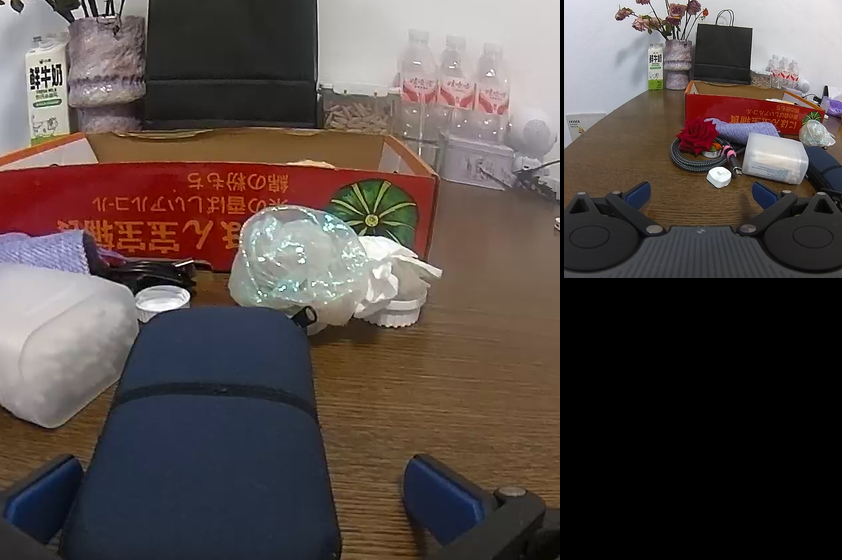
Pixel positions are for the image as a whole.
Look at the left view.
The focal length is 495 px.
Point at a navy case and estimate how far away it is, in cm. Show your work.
Position in the image: (209, 450)
Edges: (93, 452), (325, 452)
Span in pixels = 325 − 93 = 232 px
True span ≈ 6.1 cm
Depth = focal length × true span / span in pixels = 495 × 6.1 / 232 = 13.0 cm
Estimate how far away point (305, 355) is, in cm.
16.8
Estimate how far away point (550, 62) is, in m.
0.609
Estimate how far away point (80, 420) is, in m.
0.186
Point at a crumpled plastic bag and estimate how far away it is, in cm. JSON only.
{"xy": [298, 258], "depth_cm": 21.3}
